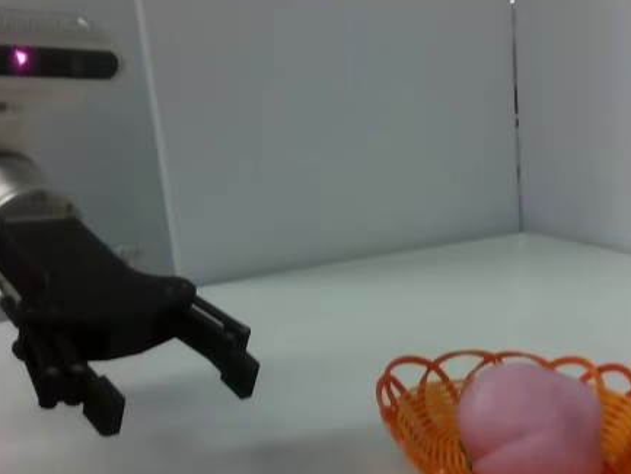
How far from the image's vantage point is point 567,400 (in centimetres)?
36.3

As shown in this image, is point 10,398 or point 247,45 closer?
point 10,398

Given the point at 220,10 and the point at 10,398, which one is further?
the point at 220,10

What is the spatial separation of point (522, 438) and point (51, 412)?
0.320 metres

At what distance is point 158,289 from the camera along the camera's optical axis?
410 mm

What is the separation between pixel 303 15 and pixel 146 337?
0.512 meters

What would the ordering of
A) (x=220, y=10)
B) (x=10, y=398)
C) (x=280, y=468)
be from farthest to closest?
(x=220, y=10) > (x=10, y=398) > (x=280, y=468)

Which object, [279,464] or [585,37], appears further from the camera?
[585,37]

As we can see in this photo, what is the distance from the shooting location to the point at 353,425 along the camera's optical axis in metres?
0.484

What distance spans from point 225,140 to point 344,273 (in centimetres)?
17.1

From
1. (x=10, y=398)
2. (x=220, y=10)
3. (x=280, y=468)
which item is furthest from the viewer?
(x=220, y=10)

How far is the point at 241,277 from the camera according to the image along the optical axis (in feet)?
2.839

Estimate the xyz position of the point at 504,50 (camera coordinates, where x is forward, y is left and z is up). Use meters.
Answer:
(0.919, -0.196, 0.192)

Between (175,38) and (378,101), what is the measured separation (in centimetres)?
20.7

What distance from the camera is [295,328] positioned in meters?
0.684

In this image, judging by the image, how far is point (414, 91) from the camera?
893 mm

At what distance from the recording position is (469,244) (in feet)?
3.051

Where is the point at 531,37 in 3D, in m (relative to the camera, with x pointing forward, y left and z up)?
(0.898, -0.217, 0.201)

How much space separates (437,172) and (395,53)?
5.13 inches

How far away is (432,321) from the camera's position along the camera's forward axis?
66.3cm

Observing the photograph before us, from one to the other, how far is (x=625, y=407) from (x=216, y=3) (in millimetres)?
556

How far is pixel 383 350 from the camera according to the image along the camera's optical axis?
608 mm

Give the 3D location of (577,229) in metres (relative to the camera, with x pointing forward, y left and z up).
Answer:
(0.878, -0.261, 0.007)
